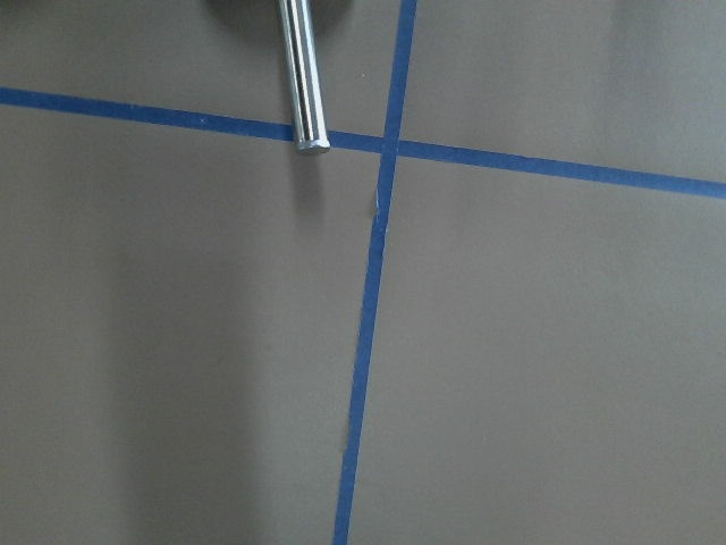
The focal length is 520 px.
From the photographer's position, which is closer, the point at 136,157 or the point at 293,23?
the point at 293,23

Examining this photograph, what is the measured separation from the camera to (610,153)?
1.132ft

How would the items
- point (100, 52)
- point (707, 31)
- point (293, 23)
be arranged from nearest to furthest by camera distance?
point (293, 23)
point (100, 52)
point (707, 31)

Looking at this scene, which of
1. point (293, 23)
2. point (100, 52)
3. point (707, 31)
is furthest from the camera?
point (707, 31)

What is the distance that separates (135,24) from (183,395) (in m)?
0.234

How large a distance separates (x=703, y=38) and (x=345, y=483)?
14.89 inches

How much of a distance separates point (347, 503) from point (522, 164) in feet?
0.837

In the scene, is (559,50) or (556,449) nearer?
(559,50)

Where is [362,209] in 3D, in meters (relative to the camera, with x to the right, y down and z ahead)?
(-0.001, -0.040, 0.338)

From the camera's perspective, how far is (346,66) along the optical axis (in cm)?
32.9

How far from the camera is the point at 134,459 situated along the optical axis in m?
0.344

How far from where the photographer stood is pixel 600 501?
0.368 metres

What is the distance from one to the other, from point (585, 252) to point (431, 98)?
14.4 cm

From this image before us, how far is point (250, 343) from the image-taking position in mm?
342

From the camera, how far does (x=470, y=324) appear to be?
13.77 inches

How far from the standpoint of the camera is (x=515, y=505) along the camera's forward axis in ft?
1.193

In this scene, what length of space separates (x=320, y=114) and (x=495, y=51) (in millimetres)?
133

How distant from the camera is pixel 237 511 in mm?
351

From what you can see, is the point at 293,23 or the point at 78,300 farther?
the point at 78,300

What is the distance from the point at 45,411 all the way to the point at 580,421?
355 mm

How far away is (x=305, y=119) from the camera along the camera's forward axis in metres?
0.275

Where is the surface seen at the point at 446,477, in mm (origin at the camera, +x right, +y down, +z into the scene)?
(56, 141, 359)

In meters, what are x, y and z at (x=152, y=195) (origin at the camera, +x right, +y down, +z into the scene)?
(-0.133, -0.047, 0.329)
